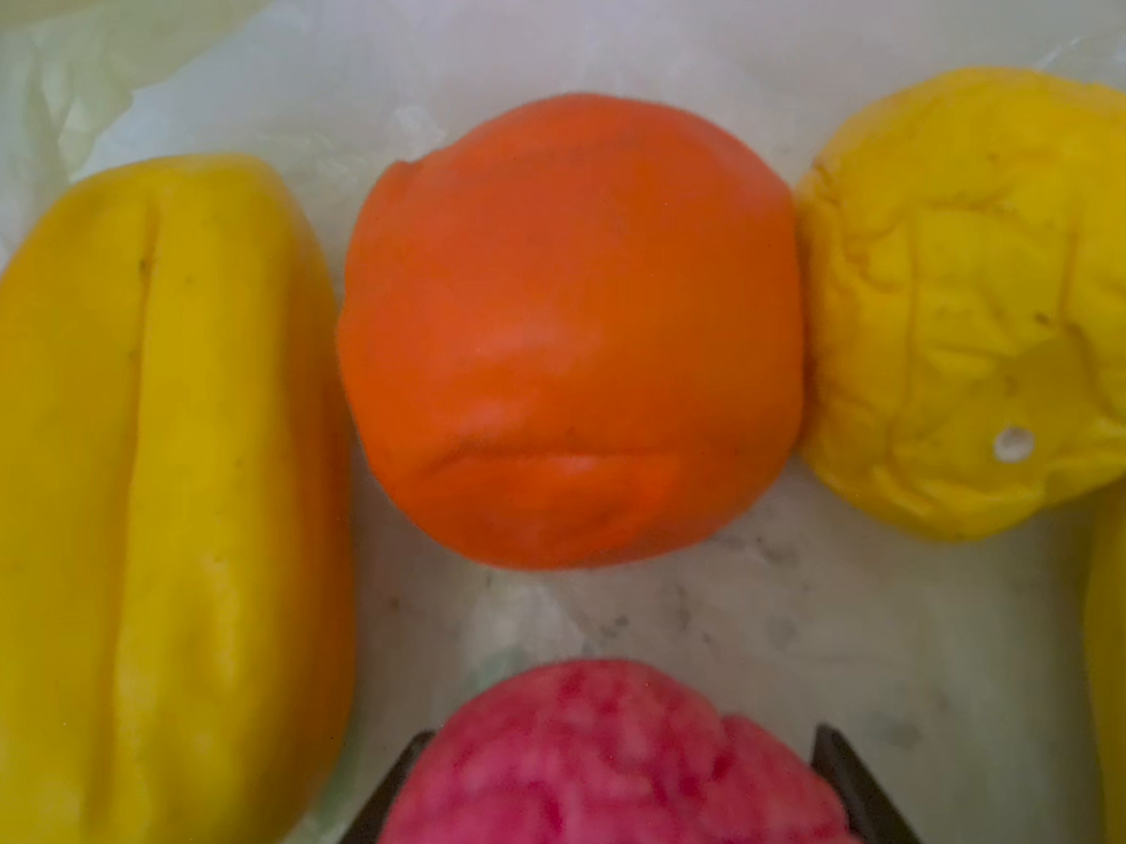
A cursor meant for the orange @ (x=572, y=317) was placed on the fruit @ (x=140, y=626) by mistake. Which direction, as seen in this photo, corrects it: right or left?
right
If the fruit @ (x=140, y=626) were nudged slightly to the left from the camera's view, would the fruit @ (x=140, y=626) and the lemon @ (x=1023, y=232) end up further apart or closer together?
further apart
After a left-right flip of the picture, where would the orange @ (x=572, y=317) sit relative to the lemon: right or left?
right
